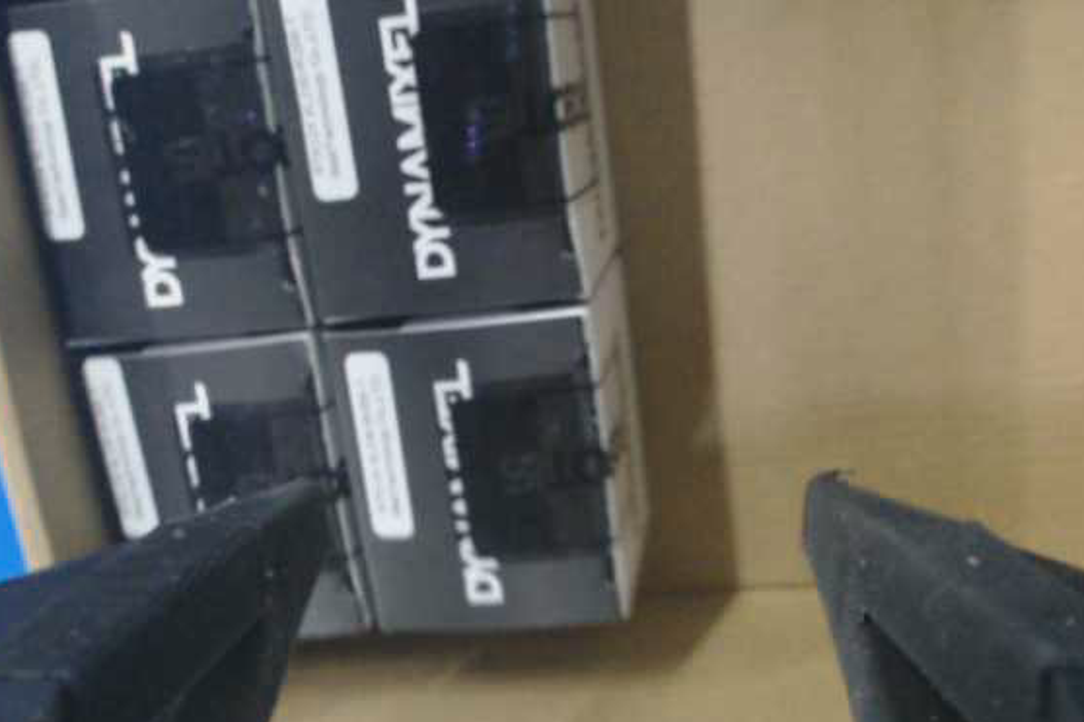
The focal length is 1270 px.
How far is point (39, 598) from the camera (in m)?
0.106
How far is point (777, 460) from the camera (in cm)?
27.1
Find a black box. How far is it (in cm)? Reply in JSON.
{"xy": [257, 166], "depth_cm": 21.9}
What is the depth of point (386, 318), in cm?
22.6
